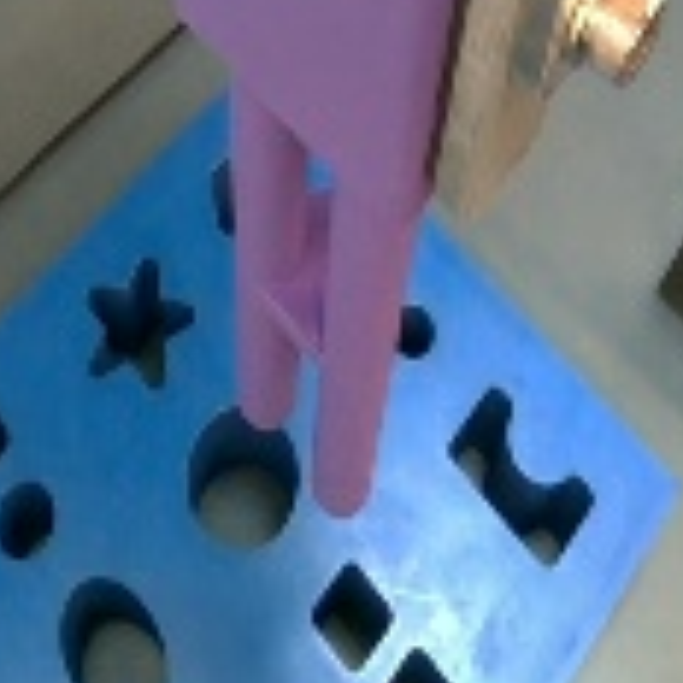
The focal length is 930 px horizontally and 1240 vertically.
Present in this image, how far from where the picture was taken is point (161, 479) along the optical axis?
1.171ft

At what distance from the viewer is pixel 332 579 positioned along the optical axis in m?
0.35

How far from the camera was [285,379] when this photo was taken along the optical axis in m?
0.24

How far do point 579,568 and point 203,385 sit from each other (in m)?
0.15

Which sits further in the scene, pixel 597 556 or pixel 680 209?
pixel 680 209

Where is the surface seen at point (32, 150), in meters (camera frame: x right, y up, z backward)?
(-0.155, 0.072, -0.448)

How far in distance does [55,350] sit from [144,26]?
0.16m

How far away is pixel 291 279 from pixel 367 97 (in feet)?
0.25

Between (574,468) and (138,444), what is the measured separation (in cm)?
17.0

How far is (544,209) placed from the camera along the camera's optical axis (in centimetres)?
47.0

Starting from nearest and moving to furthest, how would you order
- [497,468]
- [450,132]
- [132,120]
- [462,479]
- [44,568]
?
[450,132]
[44,568]
[462,479]
[497,468]
[132,120]

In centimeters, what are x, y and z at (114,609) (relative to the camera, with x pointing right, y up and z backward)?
(-9.0, -7.9, -37.0)

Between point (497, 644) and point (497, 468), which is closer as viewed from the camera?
point (497, 644)

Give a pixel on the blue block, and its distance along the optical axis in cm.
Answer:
[132, 597], 34.9 cm

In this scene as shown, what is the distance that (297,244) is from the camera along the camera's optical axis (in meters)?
0.20

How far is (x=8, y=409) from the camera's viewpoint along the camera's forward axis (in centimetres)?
36.1

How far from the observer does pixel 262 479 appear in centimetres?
40.8

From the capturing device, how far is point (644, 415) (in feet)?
1.43
